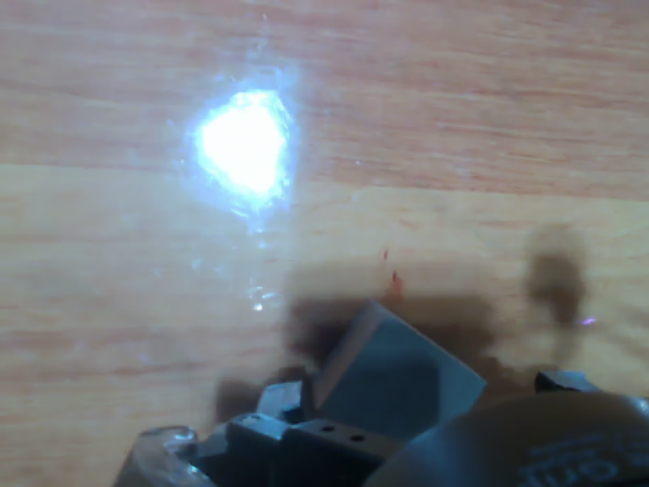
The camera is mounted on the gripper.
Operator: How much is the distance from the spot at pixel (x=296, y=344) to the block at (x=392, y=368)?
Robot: Approx. 0.060 m.
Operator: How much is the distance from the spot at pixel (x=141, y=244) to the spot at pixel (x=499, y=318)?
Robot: Approx. 0.172 m.
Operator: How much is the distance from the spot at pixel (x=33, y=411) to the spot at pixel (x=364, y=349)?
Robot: Approx. 0.157 m.
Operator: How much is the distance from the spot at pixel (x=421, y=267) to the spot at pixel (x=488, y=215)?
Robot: Approx. 0.040 m.
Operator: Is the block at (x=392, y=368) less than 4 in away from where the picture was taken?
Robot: No.
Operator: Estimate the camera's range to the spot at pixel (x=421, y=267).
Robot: Approx. 0.290 m.
